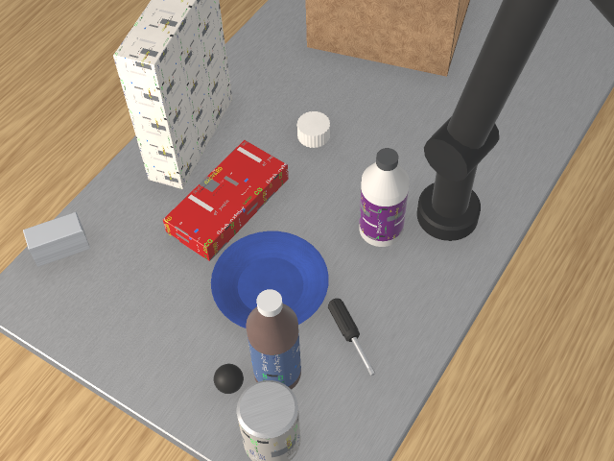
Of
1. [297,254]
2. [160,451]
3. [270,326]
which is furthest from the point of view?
[160,451]

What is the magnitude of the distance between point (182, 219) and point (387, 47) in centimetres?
47.8

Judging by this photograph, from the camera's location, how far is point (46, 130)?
224.1cm

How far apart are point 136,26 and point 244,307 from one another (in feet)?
1.363

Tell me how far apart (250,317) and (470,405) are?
883 millimetres

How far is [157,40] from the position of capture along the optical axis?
115.4 cm

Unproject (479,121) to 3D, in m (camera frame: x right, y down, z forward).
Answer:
(0.217, -0.137, 1.075)

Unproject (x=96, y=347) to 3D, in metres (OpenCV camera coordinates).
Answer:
(-0.293, 0.162, 1.197)

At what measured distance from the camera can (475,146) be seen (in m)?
1.126

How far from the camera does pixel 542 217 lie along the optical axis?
2051 mm

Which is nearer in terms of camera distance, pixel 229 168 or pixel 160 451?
pixel 229 168

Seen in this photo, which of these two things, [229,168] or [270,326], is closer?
[270,326]

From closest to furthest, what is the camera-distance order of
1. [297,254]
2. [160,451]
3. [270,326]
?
[270,326]
[297,254]
[160,451]

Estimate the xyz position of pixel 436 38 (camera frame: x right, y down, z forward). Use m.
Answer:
(0.214, -0.317, 1.415)

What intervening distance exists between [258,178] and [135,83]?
0.244 meters

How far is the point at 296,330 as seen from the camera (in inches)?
41.35

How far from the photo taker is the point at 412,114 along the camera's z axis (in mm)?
1428

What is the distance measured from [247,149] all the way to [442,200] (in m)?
0.319

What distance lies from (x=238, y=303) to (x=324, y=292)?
12.4 cm

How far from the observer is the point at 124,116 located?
2.262 metres

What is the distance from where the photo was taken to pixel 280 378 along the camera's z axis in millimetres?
1112

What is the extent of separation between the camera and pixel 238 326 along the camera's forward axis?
1.210 meters
